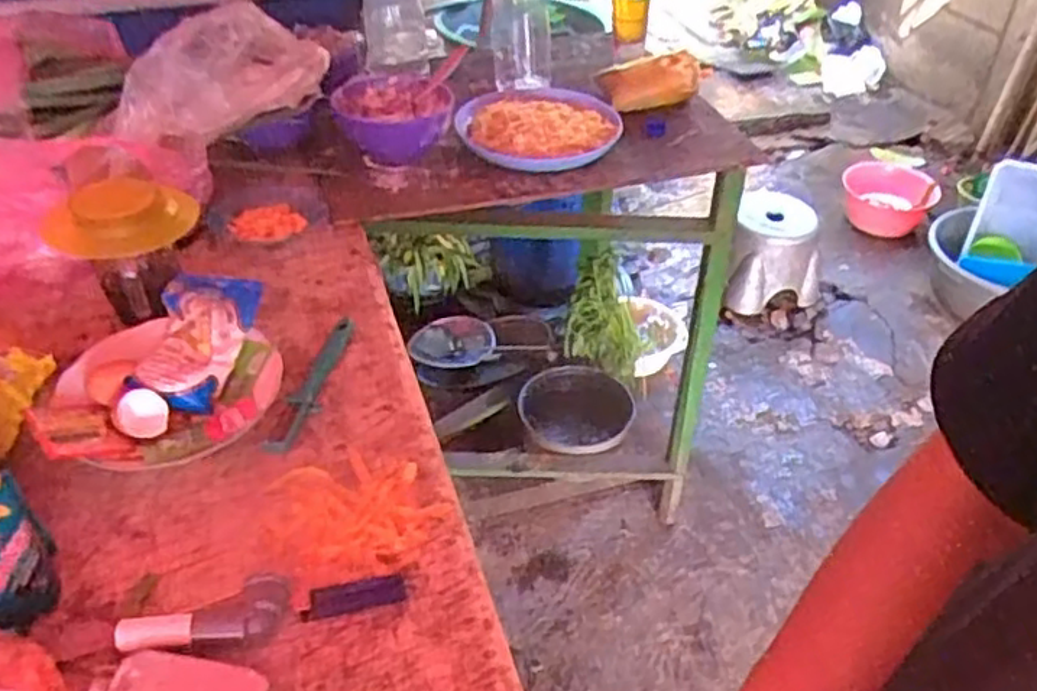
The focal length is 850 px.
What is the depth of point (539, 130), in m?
1.12
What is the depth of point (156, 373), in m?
0.69
